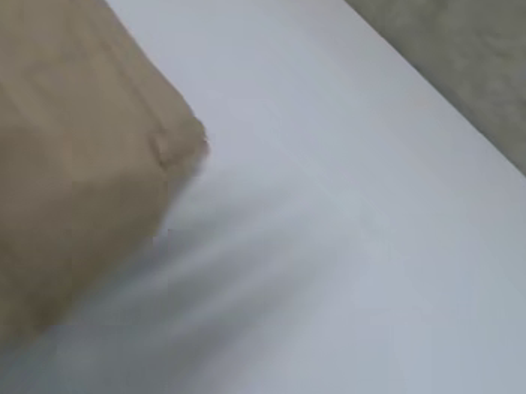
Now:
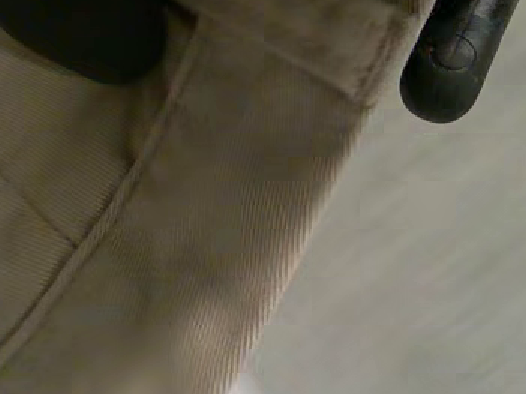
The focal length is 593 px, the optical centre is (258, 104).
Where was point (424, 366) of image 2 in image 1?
out of view
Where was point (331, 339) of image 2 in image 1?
out of view
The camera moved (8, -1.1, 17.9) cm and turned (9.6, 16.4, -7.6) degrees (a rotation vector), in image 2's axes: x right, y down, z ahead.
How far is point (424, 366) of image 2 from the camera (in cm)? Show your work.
Same point in image 1: out of view, so can't triangulate
Depth by eye ≈ 50.9 cm
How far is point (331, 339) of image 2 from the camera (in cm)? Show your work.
Same point in image 1: out of view, so can't triangulate
Depth by eye ≈ 53.7 cm
